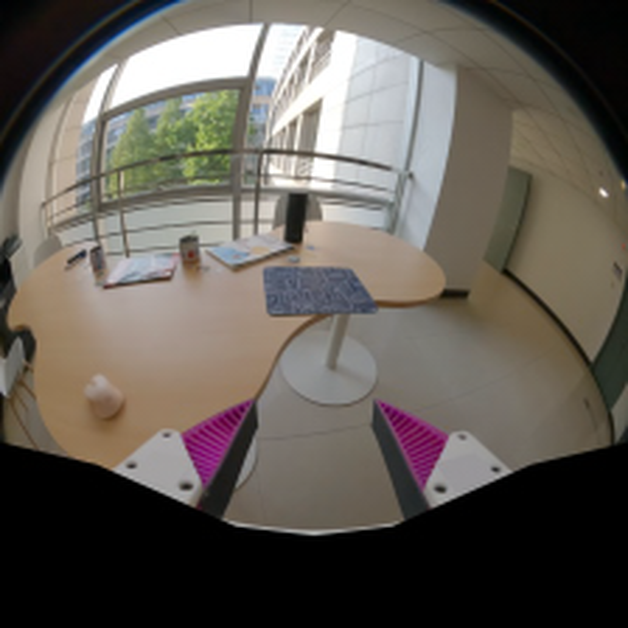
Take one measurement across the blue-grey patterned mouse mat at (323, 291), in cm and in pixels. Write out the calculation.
True span ≈ 30.9 cm
Endpoints: (264, 291), (368, 291)
Span in the image = 368 - 264 = 104 px
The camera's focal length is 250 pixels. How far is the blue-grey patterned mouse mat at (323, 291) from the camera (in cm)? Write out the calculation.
Depth = focal length · true span / span in the image = 250 · 30.9 / 104 = 74.3 cm
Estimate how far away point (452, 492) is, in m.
0.05
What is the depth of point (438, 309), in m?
2.18
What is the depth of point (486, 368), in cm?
157.3
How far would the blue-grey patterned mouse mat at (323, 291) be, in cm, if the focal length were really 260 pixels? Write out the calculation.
Depth = focal length · true span / span in the image = 260 · 30.9 / 104 = 77.2 cm
